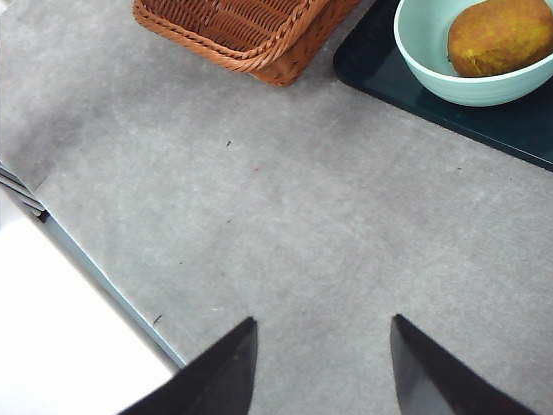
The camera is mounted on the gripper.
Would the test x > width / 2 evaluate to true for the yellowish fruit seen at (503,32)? yes
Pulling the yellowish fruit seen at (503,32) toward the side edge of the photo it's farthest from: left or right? left
